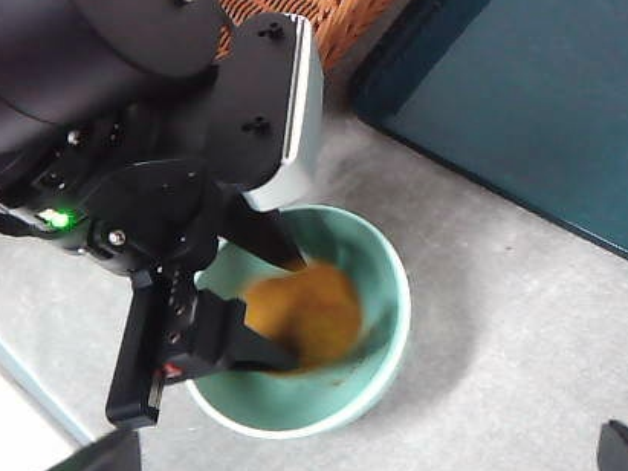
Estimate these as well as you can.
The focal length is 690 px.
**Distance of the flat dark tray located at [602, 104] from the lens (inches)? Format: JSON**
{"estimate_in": 15.2}

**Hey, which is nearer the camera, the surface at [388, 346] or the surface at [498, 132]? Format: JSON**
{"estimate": "surface at [388, 346]"}

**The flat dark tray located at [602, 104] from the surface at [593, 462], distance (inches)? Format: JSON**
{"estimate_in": 7.8}

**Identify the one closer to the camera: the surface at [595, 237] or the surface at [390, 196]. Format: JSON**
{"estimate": "surface at [595, 237]"}

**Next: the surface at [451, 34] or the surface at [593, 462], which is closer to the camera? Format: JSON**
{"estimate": "surface at [593, 462]"}

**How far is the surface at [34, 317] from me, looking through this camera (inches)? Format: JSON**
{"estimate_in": 18.1}

